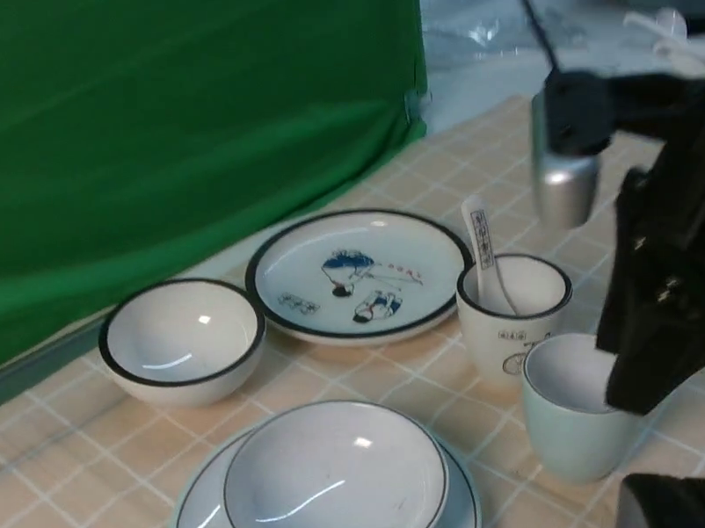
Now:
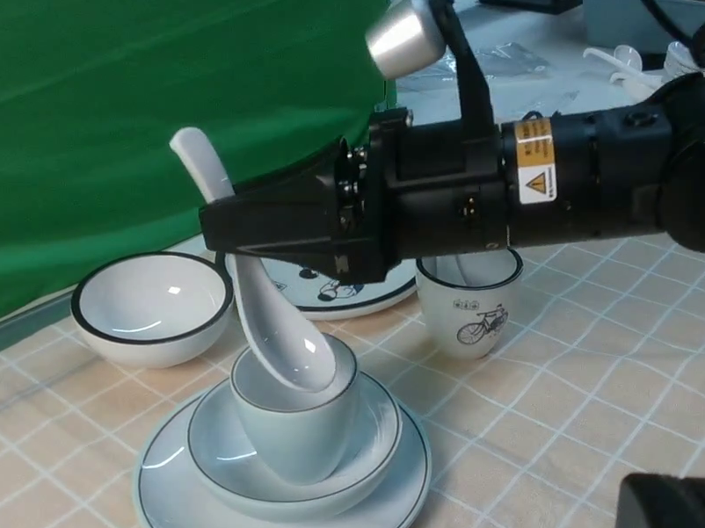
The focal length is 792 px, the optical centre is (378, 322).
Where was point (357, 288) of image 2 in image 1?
[394, 307]
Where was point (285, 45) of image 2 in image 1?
[311, 41]
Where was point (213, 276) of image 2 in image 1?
[243, 304]
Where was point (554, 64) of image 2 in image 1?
[592, 33]
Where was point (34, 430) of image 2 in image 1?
[67, 477]
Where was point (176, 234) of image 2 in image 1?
[203, 249]
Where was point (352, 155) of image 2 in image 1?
moved
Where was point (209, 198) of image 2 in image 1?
moved
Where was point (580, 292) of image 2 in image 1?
hidden
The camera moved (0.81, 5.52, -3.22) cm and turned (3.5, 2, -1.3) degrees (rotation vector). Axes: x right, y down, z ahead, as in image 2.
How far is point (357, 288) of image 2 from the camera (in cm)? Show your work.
In image 1: (394, 307)
Lens distortion: small
Corrected for the turn = (394, 307) rotated by (-3.5, -2, 1.3) degrees = (366, 355)
Shift in y = 355 - 288 = 67 px
Pixels from centre = 355 - 322 = 33 px
Depth = (focal length × move down - pixels from centre × move ahead) / shift = (792 × 5.52 - 33 × (-3.22)) / 67 = (4371.84 - (-106.26)) / 67 = 4478.1 / 67 = 66.8 cm
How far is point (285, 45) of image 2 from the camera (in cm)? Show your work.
In image 1: (311, 41)
Lens distortion: small
Corrected for the turn = (311, 41) rotated by (-3.5, -2, 1.3) degrees = (290, 92)
Shift in y = 92 - 45 = 47 px
Pixels from centre = 92 - 322 = -230 px
Depth = (focal length × move down - pixels from centre × move ahead) / shift = (792 × 5.52 - (-230) × (-3.22)) / 47 = (4371.84 - 740.6) / 47 = 3631.24 / 47 = 77.3 cm
